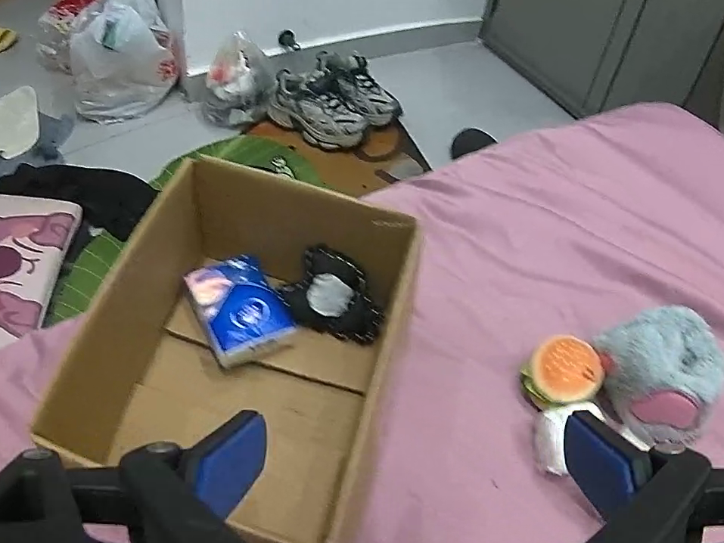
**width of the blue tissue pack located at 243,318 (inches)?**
About 1.9 in

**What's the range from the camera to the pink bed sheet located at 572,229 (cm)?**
About 43.2 cm

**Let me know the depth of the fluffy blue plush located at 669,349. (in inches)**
About 12.6 in

